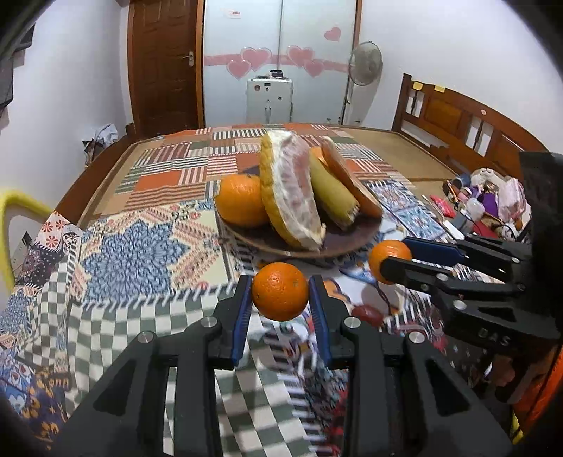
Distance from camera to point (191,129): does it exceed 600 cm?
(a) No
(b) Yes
a
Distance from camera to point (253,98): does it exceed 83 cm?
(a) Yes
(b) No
a
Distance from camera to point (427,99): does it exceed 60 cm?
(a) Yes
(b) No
a
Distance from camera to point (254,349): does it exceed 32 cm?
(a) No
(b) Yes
a
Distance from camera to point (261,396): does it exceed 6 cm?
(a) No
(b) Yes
b
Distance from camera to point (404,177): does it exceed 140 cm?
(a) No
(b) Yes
a
